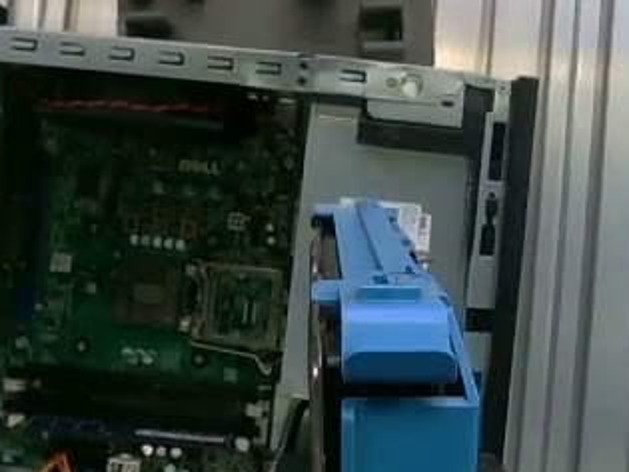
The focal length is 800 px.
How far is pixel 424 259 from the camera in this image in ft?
1.195

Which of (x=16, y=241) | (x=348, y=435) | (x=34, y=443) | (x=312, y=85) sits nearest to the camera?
(x=348, y=435)

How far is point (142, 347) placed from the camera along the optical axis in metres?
0.509

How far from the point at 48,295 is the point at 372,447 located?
433mm

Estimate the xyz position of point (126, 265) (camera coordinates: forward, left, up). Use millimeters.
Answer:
(508, 119, -18)

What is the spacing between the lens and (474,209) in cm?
36.0

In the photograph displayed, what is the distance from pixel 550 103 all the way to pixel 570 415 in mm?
207

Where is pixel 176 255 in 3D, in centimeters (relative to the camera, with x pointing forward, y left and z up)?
(50.8, 8.7, -1.2)

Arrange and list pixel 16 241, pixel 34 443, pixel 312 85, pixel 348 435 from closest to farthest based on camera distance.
pixel 348 435 < pixel 312 85 < pixel 16 241 < pixel 34 443

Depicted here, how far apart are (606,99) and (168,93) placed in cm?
30.9

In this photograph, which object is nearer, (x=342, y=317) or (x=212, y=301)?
(x=342, y=317)

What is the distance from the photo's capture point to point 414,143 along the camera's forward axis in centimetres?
36.1

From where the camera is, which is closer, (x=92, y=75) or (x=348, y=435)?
(x=348, y=435)

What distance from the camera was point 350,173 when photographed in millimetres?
366

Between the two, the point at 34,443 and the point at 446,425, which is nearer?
the point at 446,425

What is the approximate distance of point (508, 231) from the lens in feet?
1.157

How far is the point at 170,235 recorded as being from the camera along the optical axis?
50.8cm

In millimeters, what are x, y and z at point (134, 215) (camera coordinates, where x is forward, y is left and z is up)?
(508, 114, 14)

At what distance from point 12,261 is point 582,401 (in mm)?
371

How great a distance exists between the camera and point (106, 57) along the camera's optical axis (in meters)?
0.351

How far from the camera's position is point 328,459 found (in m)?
0.118

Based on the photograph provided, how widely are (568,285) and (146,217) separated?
10.99 inches

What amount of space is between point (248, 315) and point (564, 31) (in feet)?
0.924
